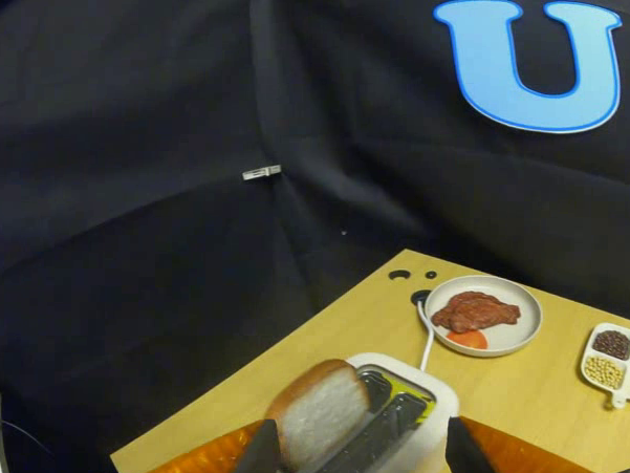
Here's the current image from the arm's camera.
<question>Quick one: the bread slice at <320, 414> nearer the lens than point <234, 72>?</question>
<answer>yes</answer>
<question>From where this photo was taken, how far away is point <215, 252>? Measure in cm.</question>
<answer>86 centimeters.</answer>
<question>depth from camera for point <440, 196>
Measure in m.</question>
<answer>About 0.73 meters from the camera.</answer>
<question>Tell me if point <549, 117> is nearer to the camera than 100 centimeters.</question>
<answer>yes</answer>
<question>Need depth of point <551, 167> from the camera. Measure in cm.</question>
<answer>The depth is 52 centimeters.</answer>
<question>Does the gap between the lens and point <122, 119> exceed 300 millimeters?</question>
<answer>yes</answer>
